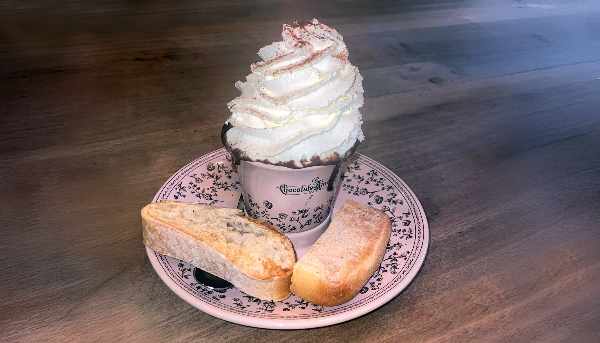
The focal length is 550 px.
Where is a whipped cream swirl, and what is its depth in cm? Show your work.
Location: (299, 100)
Edge pixels: (263, 161), (338, 33)
Apparent span = √((338 - 263)² + (161 - 33)²) = 148 px
Real span ≈ 8.5 cm
Distance = focal length × real span / apparent span = 550 × 8.5 / 148 = 31.6 cm
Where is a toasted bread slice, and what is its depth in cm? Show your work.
Location: (222, 244)
Edge pixels: (141, 211), (290, 273)
Apparent span = √((290 - 141)² + (273 - 211)²) = 161 px
Real span ≈ 9.1 cm
Distance = focal length × real span / apparent span = 550 × 9.1 / 161 = 31.1 cm
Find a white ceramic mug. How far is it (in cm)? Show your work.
Location: (288, 194)
Edge pixels: (242, 186), (332, 203)
Apparent span = √((332 - 242)² + (203 - 186)²) = 92 px
Real span ≈ 5.6 cm
Distance = focal length × real span / apparent span = 550 × 5.6 / 92 = 33.5 cm
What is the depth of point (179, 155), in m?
0.438
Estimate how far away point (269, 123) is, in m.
0.315
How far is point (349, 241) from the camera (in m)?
0.317
